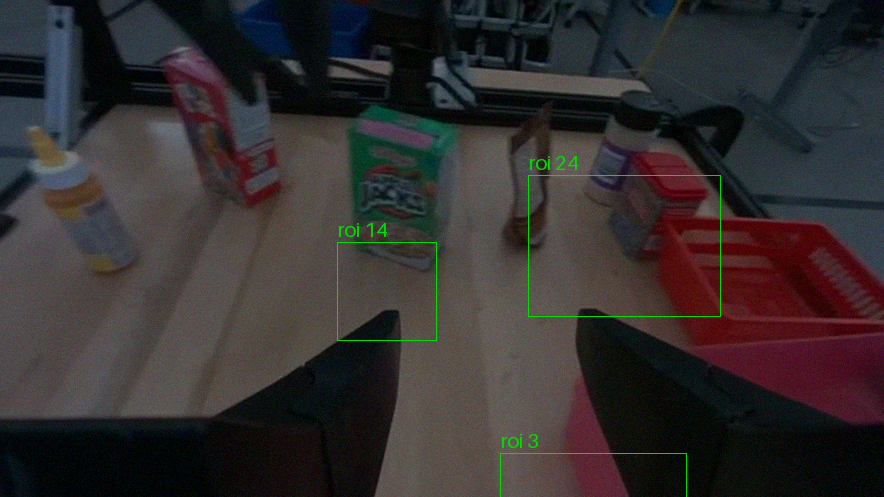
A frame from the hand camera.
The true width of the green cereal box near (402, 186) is 8.0 cm.
